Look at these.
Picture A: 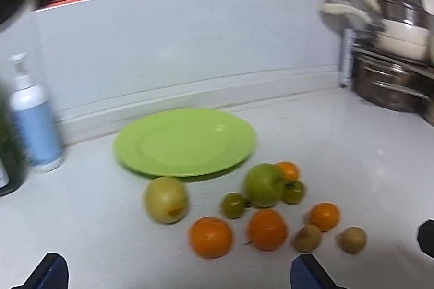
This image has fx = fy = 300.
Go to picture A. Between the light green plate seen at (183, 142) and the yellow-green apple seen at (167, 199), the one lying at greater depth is the light green plate.
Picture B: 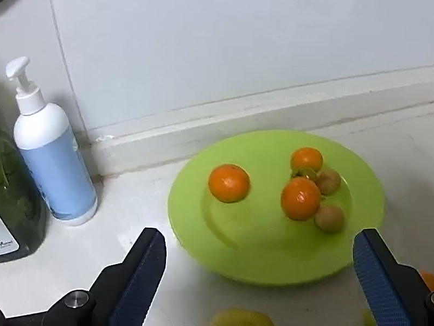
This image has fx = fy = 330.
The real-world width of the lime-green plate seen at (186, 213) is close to 215 mm.
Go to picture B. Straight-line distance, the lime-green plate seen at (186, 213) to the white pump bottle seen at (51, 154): 143 mm.
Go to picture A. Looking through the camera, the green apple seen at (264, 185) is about 309 mm away.
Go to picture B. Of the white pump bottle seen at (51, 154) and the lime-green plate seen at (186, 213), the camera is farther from the lime-green plate.
